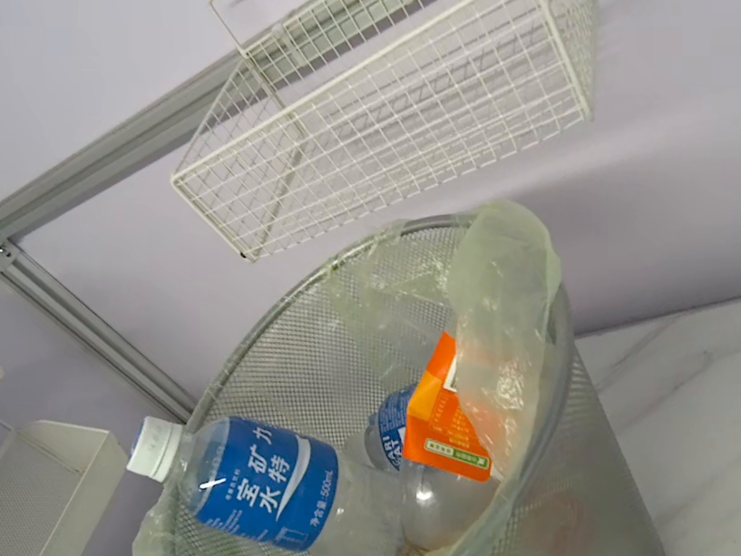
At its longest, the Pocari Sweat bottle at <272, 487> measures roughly 170 mm.
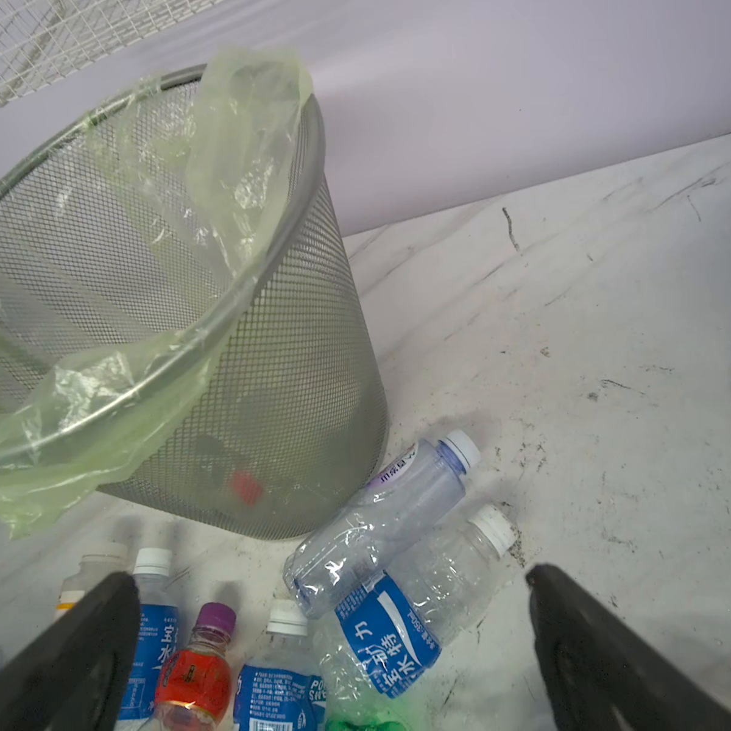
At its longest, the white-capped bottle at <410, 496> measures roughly 180 mm.
